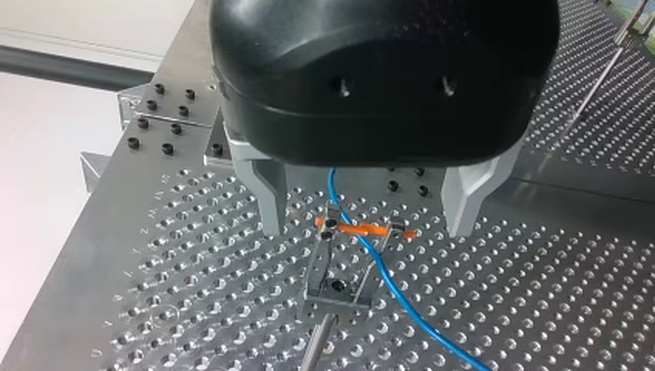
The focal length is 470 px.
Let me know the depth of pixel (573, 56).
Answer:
I'd estimate 30.7 inches.
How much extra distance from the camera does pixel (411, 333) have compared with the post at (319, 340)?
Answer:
4.5 inches.
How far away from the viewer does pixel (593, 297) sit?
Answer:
Estimated at 16.0 inches.
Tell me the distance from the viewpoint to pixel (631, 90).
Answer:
Close to 28.9 inches.
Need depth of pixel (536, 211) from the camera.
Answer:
Around 18.7 inches.
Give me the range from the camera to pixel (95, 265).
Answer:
It's 12.9 inches away.
